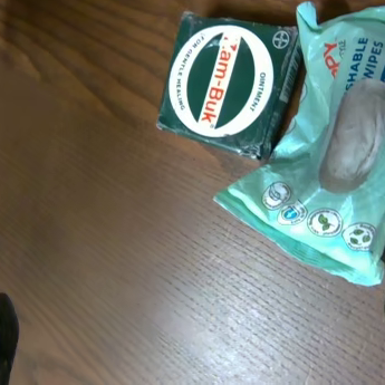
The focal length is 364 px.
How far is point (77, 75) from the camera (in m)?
0.259
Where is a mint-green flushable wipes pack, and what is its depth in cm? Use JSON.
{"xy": [361, 141], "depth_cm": 14.4}
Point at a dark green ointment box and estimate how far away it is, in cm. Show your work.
Location: (227, 85)
Opposite edges: (214, 145), (246, 21)
Apparent span = sqrt((246 - 214)^2 + (145 - 21)^2) = 128 px
Physical span: about 6.2 cm
Depth = focal length * physical span / apparent span = 364 * 6.2 / 128 = 17.6 cm
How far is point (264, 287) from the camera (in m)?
0.201
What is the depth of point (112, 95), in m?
0.246
